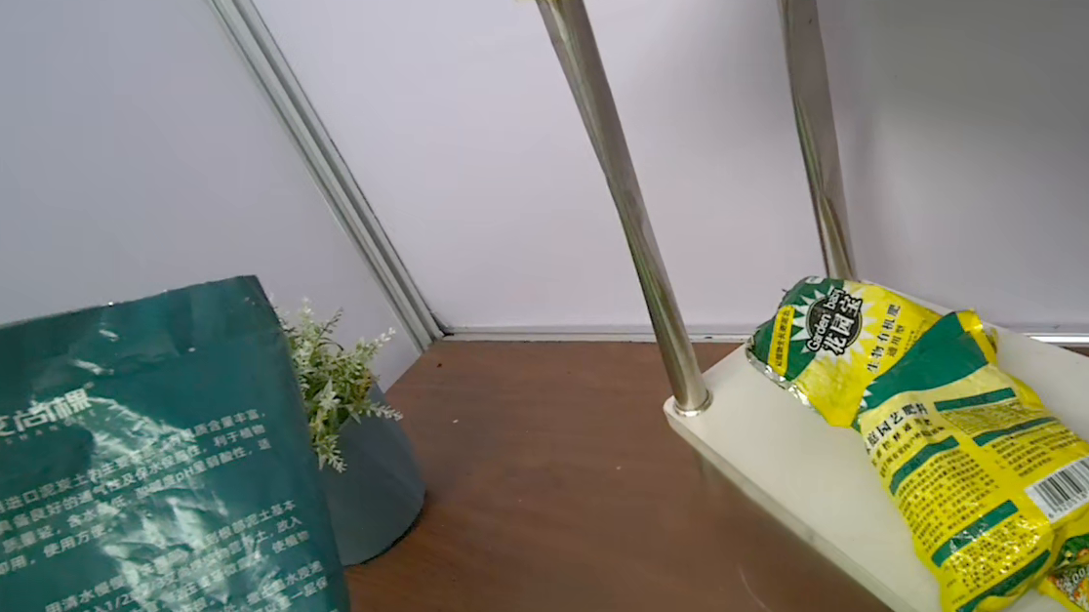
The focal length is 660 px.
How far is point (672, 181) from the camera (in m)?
0.57
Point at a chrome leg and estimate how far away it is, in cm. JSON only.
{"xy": [805, 57], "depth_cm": 45.0}
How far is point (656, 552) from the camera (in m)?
0.49
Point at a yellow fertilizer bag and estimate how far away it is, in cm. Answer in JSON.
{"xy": [1014, 500], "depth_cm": 30.0}
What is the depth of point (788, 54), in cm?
45.1
